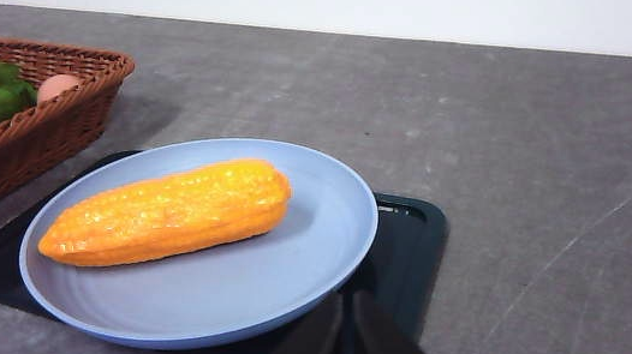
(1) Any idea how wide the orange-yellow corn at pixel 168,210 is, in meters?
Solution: 0.045m
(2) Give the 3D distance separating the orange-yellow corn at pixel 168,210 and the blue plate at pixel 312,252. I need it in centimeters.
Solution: 8.6cm
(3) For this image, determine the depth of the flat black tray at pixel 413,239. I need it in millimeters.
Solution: 343mm
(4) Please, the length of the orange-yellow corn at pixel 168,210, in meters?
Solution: 0.138m
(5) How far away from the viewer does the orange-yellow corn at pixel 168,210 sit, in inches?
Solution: 11.8in
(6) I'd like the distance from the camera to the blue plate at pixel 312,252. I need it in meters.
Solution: 0.323m
